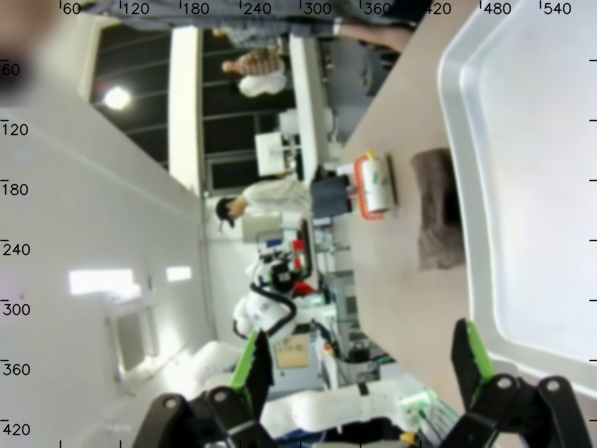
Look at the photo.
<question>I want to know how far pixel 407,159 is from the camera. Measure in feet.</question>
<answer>2</answer>
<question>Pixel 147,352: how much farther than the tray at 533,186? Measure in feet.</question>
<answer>9</answer>
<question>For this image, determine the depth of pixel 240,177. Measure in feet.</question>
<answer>20</answer>
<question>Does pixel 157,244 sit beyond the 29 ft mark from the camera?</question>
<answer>no</answer>
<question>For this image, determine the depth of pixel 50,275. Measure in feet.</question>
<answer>6</answer>
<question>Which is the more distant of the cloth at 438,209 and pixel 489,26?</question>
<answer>cloth at 438,209</answer>
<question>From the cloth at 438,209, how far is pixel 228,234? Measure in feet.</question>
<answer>19</answer>
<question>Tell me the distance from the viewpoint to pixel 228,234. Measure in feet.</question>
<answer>20</answer>
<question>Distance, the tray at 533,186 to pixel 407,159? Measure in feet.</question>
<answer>1</answer>
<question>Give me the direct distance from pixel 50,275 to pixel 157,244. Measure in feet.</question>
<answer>7</answer>
